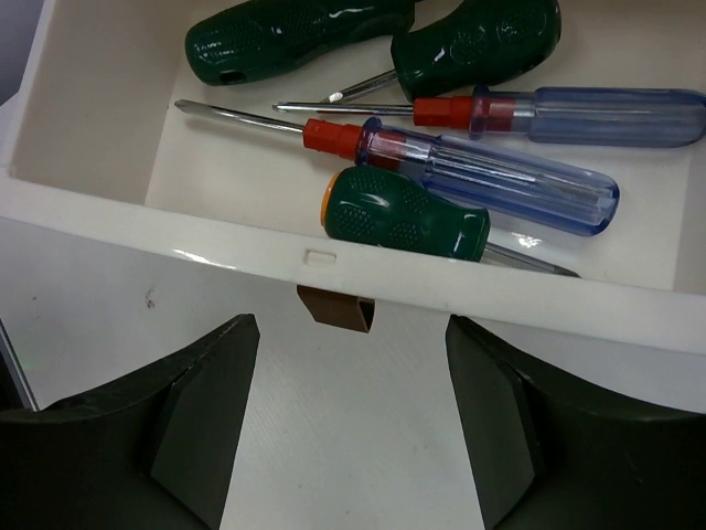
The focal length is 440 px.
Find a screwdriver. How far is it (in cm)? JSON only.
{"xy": [565, 198], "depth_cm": 15.4}
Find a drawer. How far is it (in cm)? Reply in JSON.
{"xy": [104, 162], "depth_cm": 18.1}
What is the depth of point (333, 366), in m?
0.334
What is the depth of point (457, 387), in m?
0.133
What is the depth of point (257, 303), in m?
0.356
